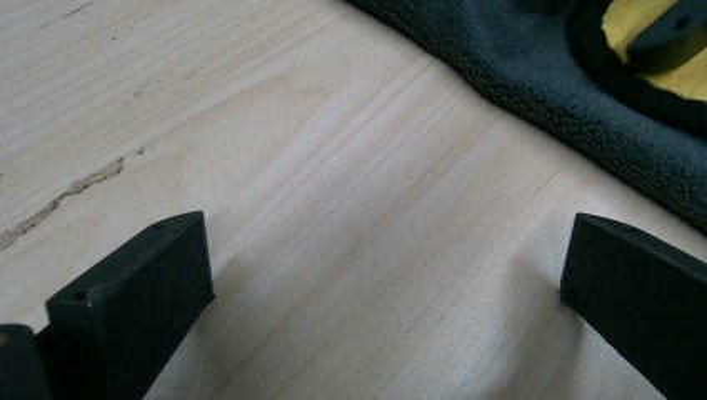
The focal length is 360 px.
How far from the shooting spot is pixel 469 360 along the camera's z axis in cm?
8.9

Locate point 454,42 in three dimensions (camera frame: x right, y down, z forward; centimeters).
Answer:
(3.6, -5.6, 12.8)

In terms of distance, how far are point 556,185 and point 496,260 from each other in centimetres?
3.3

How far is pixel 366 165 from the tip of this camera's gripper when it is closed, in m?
0.019

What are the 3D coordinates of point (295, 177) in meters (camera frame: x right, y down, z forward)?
(-0.018, -0.007, 0.112)

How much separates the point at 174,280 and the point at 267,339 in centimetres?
3.2

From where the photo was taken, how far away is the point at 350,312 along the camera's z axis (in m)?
0.094

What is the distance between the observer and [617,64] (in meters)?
0.116

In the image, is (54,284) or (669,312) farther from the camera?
(54,284)

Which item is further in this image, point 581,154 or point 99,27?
point 99,27

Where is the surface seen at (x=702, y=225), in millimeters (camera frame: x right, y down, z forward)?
(100, 7, 103)

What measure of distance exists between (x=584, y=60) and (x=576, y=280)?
3.23 inches

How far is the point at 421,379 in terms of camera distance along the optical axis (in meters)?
0.087

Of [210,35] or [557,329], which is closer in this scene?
[557,329]

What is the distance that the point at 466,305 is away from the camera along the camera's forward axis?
0.311 ft

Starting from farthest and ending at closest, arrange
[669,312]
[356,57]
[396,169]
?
[356,57] → [396,169] → [669,312]

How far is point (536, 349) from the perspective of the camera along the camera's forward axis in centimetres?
9.0

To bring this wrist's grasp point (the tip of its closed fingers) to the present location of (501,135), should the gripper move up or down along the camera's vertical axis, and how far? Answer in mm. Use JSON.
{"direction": "up", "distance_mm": 29}

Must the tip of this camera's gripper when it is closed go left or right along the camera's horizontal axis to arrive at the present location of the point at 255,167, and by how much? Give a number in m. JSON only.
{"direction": "left", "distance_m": 0.040}

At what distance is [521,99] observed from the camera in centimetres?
11.9

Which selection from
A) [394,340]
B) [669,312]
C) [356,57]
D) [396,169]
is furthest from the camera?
[356,57]

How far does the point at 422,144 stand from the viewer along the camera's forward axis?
11.8 cm

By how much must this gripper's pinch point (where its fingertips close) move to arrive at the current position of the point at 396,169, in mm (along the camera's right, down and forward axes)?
(4, -17, 0)

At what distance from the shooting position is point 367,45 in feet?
0.455

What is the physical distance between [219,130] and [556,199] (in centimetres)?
10.9

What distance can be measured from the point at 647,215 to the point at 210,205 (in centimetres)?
13.0

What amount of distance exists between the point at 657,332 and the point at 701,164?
2.66 inches
